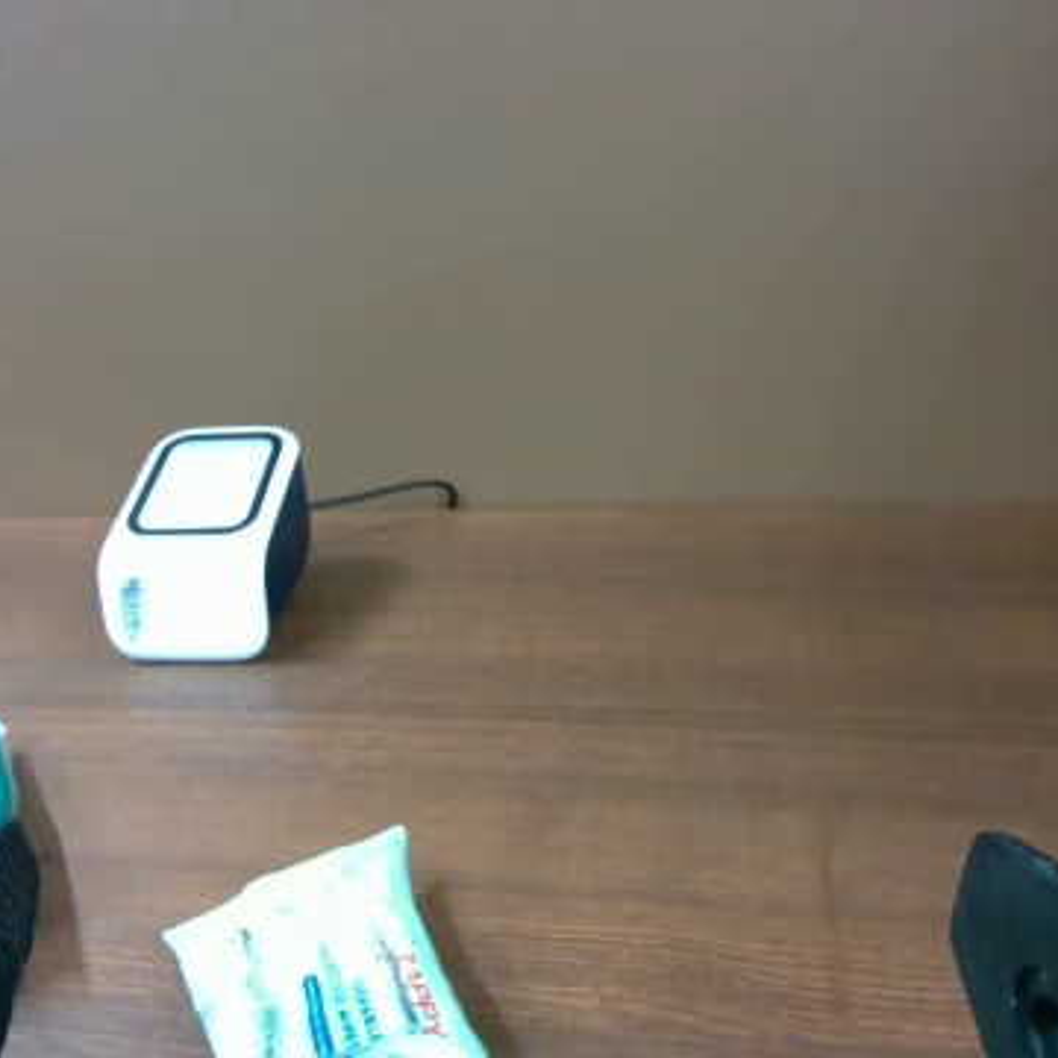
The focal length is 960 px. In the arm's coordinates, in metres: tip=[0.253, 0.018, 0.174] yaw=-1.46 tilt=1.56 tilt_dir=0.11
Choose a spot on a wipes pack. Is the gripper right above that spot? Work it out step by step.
Wipes pack: at (324, 956)
Going straight down, the gripper lands: below the image
Offset right in the image ≈ -0.060 m
Offset up in the image ≈ 0.127 m
Image right, in the arm's axes = (cos(yaw), sin(yaw)) = (cos(-1.46), sin(-1.46)) = (0.111, -0.994)
Image up, in the arm's axes = (-sin(yaw), cos(yaw)) = (0.994, 0.111)
Move = offset right × image right + offset up × image up = -0.060 × (0.111, -0.994) + 0.127 × (0.994, 0.111) = (0.120, 0.074) m
New position = tip + move = (0.253, 0.018) + (0.120, 0.074) = (0.373, 0.092) m
Distance to move = √(0.120² + 0.074²) = 0.141 m
Lined up (within 0.02 m)? 0.141 ≥ 0.02, so no
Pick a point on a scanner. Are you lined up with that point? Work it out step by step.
Scanner: at (198, 551)
Going straight down, the gripper lands: below the image
Offset right in the image ≈ -0.160 m
Offset up in the image ≈ 0.357 m
Image right, in the arm's axes = (cos(yaw), sin(yaw)) = (cos(-1.46), sin(-1.46)) = (0.111, -0.994)
Image up, in the arm's axes = (-sin(yaw), cos(yaw)) = (0.994, 0.111)
Move = offset right × image right + offset up × image up = -0.160 × (0.111, -0.994) + 0.357 × (0.994, 0.111) = (0.337, 0.199) m
New position = tip + move = (0.253, 0.018) + (0.337, 0.199) = (0.590, 0.217) m
Distance to move = √(0.337² + 0.199²) = 0.391 m
Lined up (within 0.02 m)? 0.391 ≥ 0.02, so no
